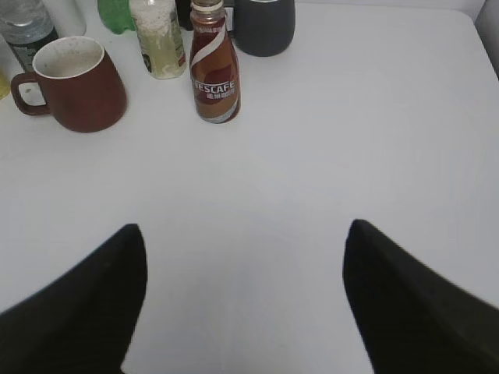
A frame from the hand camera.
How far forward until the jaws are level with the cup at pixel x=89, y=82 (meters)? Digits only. 0.319
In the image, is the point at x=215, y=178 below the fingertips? no
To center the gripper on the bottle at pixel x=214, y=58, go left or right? left
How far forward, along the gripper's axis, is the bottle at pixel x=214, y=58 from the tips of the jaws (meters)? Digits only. 0.315
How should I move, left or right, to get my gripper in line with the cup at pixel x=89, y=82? left
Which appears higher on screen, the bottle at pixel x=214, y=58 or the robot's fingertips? the bottle at pixel x=214, y=58
